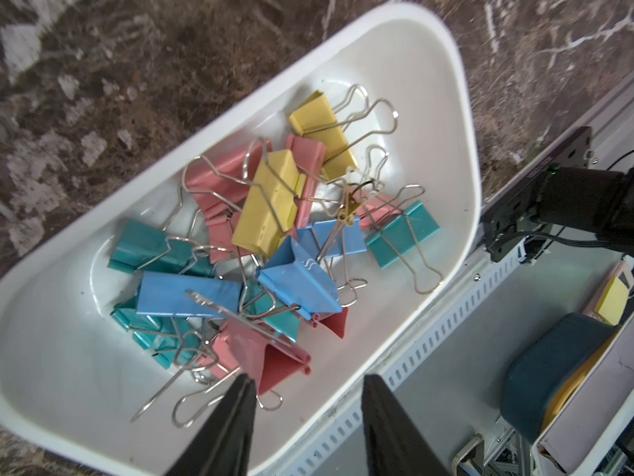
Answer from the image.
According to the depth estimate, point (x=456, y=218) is 19.4 centimeters from the camera.
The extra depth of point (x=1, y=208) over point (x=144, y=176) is 3.2 centimeters.
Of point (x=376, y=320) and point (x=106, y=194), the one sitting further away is point (x=376, y=320).
